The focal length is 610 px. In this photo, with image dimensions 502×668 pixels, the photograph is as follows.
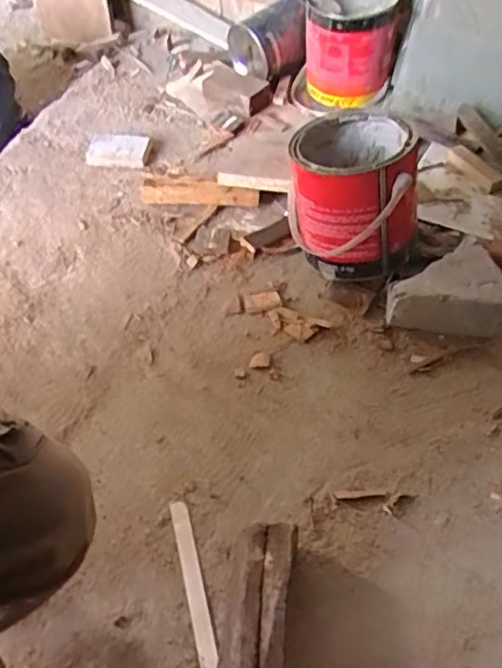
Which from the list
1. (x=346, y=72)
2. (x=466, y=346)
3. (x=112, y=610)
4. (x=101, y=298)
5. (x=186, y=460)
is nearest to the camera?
(x=112, y=610)

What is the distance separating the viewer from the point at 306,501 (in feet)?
2.06

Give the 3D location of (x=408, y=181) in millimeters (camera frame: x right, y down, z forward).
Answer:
(177, -170, 692)

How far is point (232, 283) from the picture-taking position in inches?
32.80

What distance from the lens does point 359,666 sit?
1.717 feet

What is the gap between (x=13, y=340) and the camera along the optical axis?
78.4 centimetres

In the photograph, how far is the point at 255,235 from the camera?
88.1 centimetres

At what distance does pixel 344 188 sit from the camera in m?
0.72

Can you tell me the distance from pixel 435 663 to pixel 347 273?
461 millimetres

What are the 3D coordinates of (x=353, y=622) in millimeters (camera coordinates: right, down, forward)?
(95, 267, 546)

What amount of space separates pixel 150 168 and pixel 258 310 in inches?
14.00

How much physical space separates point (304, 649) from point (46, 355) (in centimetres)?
46.2

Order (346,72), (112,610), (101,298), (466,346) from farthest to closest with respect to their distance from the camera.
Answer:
(346,72), (101,298), (466,346), (112,610)

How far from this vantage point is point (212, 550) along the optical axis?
0.60 metres

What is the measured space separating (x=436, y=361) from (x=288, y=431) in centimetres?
20.1

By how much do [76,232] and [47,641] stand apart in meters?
0.57

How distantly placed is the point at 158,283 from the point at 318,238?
228 mm

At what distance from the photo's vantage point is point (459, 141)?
3.235 feet

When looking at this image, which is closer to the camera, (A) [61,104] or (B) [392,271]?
(B) [392,271]

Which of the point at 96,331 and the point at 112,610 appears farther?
the point at 96,331

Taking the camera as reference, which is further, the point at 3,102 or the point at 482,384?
the point at 3,102

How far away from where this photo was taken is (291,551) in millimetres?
551

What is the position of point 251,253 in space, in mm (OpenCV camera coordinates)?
(1, -112, 856)
